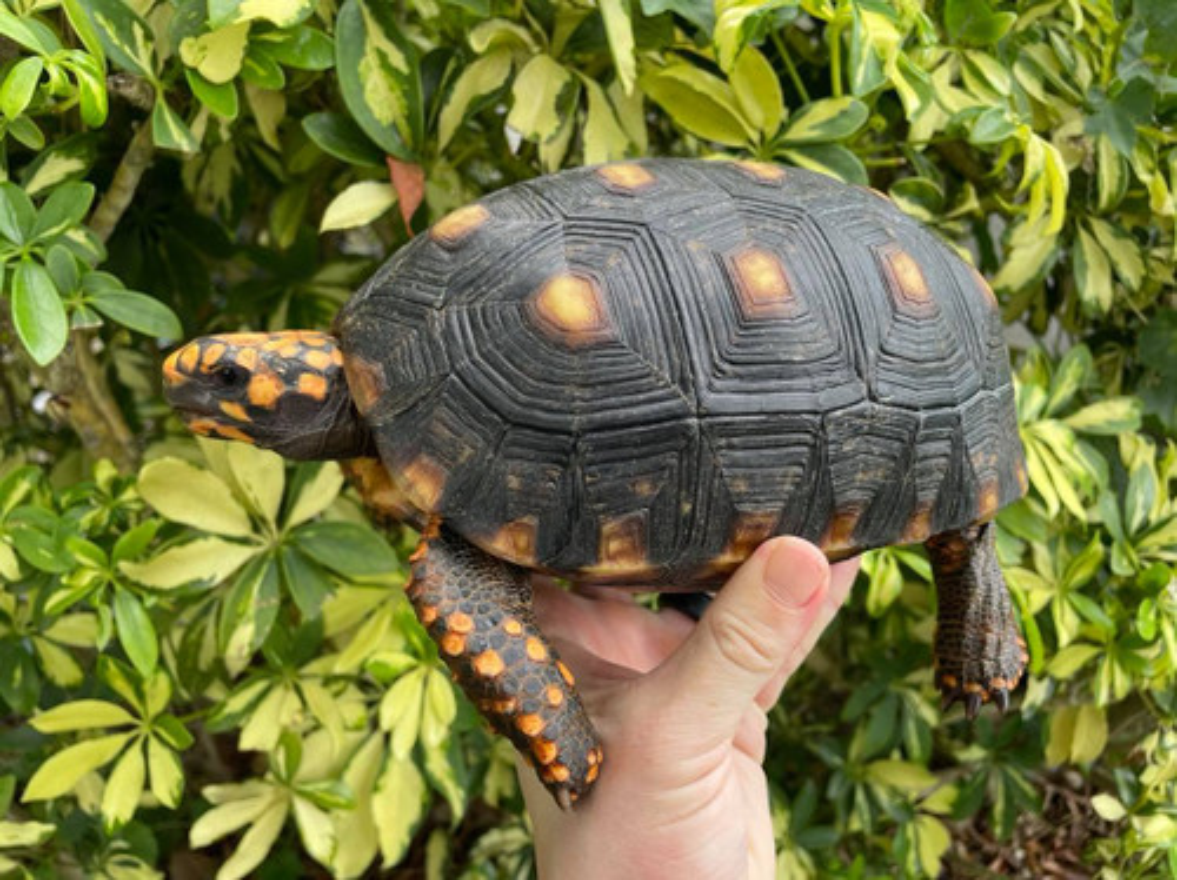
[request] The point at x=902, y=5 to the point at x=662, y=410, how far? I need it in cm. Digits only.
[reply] 15.8
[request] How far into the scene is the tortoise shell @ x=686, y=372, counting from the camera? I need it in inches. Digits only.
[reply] 17.8
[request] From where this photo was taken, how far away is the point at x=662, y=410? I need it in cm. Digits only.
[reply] 45.1
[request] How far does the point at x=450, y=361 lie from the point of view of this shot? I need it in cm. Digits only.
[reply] 45.6
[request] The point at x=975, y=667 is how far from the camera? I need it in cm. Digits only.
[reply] 55.0
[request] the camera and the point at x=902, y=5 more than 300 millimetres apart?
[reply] Yes
